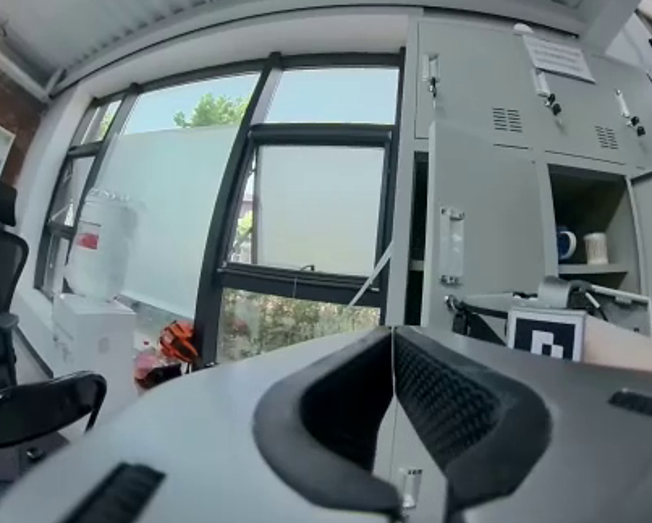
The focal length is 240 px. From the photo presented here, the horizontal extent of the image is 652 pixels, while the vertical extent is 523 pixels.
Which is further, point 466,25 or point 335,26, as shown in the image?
point 335,26

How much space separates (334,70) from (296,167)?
2.516ft

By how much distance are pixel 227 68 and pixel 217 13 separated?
1.409 ft

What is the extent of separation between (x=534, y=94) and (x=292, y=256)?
4.243ft

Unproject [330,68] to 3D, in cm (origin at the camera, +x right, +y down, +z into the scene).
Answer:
(-3.4, -129.8, 136.5)

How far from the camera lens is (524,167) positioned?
34.5 cm

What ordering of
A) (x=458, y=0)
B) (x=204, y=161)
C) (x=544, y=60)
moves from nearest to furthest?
1. (x=544, y=60)
2. (x=458, y=0)
3. (x=204, y=161)

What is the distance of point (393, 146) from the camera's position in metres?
1.12

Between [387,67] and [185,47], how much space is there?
1556 millimetres

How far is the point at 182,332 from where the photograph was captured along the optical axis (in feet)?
3.67

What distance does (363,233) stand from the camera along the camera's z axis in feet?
4.18

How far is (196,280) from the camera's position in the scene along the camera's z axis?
142.0 centimetres

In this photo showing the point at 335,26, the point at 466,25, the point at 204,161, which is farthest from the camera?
the point at 204,161

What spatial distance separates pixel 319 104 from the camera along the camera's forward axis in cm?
136.3

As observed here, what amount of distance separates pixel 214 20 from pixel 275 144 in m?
1.10

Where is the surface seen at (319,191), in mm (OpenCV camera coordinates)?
(-45, -383, 1340)

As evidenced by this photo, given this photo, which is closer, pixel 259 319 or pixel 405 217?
pixel 405 217

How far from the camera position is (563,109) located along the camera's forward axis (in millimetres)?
316

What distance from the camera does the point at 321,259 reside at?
1351 mm

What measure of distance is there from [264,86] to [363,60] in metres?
0.68

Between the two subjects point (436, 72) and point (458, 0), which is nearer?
point (436, 72)

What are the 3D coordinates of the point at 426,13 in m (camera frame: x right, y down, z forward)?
(0.495, -1.413, 0.869)

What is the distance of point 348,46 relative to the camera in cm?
121.5
